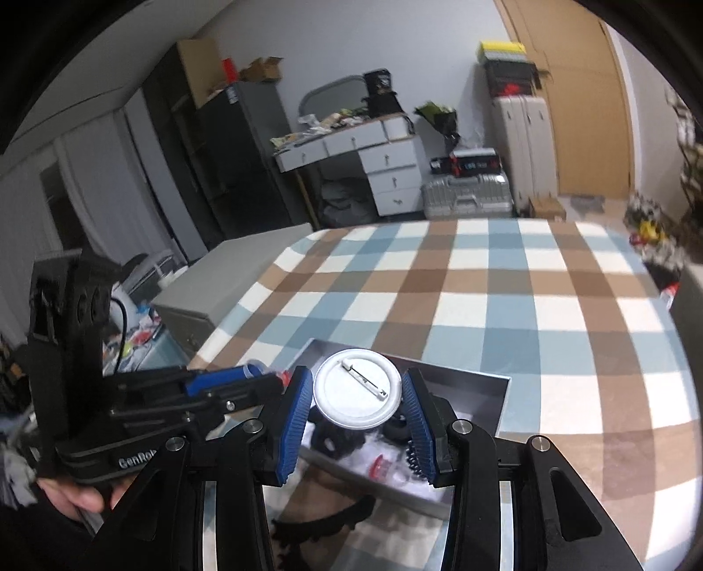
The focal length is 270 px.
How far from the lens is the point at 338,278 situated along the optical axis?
475mm

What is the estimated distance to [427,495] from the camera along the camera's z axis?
16.3 cm

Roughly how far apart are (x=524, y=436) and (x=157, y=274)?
6.011ft

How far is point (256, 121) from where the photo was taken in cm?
154.0

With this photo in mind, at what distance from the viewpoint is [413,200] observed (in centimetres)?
158.3

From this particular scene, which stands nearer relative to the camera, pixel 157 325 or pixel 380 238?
pixel 380 238

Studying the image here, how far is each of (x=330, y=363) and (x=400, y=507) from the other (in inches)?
5.41

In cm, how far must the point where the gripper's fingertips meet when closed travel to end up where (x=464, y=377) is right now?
9.3

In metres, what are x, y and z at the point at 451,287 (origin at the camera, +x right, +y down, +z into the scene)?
(0.128, -0.024, 0.362)

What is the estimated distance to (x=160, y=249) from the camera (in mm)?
2650

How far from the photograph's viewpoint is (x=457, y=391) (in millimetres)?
195

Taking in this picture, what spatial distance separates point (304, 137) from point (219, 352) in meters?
1.678

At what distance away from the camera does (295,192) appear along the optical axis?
194.3cm

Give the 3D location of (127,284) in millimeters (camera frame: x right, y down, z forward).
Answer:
(-1407, -120, 1197)

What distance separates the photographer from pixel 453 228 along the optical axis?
19.88 inches

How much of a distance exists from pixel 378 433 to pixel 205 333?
425mm

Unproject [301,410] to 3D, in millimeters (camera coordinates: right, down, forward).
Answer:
(-22, 40, 95)

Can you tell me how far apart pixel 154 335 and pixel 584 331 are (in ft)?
3.623

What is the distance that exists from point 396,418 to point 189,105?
2754 mm

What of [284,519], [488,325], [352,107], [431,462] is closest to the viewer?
[431,462]

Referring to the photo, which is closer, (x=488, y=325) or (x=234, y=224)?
(x=488, y=325)

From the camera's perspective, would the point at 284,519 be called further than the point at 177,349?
No

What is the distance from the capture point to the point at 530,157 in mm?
1089

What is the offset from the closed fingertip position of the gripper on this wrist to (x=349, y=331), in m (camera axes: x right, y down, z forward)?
(-0.013, -0.002, 0.222)

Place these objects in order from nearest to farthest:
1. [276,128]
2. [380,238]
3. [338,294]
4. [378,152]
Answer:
[338,294] < [380,238] < [378,152] < [276,128]

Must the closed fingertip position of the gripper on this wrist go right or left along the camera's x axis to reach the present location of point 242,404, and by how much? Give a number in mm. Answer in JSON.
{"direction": "left", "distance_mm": 69}

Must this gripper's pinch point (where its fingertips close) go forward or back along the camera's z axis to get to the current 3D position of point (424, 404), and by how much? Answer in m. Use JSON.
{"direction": "back", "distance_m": 0.040}
